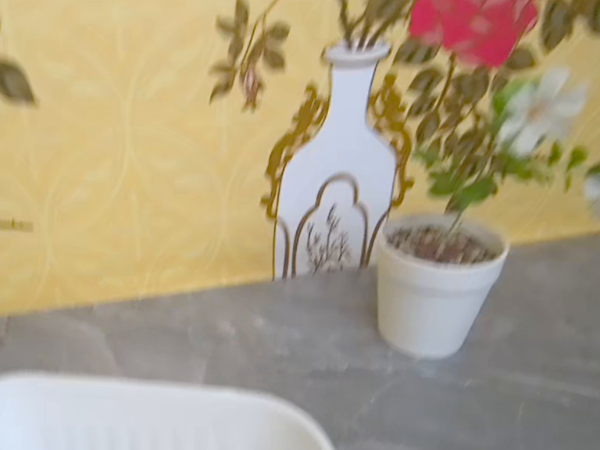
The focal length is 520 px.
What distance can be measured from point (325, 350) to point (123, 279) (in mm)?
217

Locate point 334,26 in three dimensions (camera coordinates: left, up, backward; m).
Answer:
(-0.022, 0.161, -0.521)

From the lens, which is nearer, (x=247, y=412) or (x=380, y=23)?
(x=247, y=412)

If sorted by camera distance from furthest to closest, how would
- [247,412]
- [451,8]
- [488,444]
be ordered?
[451,8] > [488,444] > [247,412]

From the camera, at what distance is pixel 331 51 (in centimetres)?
52.9

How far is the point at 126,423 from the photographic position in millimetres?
330

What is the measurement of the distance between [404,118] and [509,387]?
259 mm

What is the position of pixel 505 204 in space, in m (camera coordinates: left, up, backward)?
(-0.203, 0.014, -0.655)

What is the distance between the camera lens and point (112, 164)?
0.484 m

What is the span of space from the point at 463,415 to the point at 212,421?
0.193 m

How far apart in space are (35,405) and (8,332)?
6.37 inches

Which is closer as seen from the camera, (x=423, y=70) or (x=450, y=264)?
(x=450, y=264)

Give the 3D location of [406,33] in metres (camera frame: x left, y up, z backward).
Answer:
(-0.084, 0.157, -0.551)

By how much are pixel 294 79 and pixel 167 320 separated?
0.788ft

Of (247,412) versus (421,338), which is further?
(421,338)

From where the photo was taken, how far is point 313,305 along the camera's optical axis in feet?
1.752

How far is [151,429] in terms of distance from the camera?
33.2 cm

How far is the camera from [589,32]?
621mm

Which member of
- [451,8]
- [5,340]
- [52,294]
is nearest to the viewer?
[5,340]

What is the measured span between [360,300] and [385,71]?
201 millimetres

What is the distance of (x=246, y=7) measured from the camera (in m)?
0.483

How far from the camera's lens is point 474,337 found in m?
0.507

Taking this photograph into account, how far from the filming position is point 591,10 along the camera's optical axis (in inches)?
24.08
